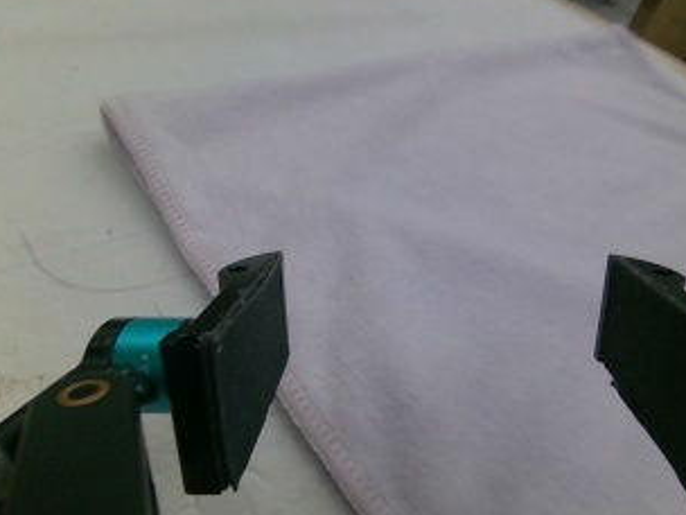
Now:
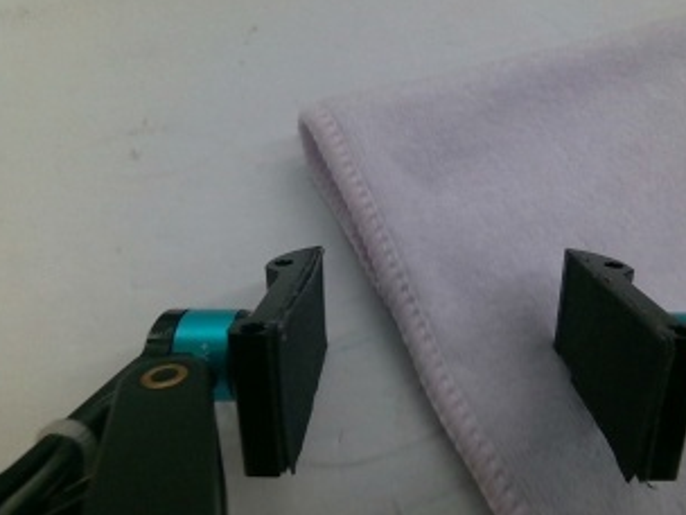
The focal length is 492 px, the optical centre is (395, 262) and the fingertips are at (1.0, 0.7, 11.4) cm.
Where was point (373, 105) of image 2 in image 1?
[152, 99]
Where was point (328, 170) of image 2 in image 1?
[128, 151]
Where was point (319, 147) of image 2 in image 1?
[118, 132]
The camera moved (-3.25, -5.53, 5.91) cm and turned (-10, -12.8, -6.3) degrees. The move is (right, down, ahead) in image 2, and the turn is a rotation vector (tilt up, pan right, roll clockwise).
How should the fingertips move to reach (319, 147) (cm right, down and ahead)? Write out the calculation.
Same point in image 1: (118, 132)
Lens distortion: small
Corrected for the turn = (118, 132) rotated by (10, 12.8, 6.3) degrees = (255, 28)
Disparity in y = 28 - 147 = -119 px
Pixels from centre = 28 - 262 = -234 px
Depth = (focal length * move down - pixels from centre * move ahead) / disparity = (492 * (-5.53) - (-234) * 5.91) / (-119) = (-2720.76 - (-1382.94)) / (-119) = -1337.82 / (-119) = 11.2 cm
Right of the camera = (x - centre x) * depth / focal length = (319 - 395) * 11.2 / 492 = -1.7 cm
Down from the camera = (y - centre y) * depth / focal length = (147 - 262) * 11.2 / 492 = -2.6 cm
Offset = (right, down, depth) - fingertips = (-1.7, -2.6, 11.2) - (1.0, 0.7, 11.4) = (-2.7, -3.3, -0.2) cm
Between the fingers? no
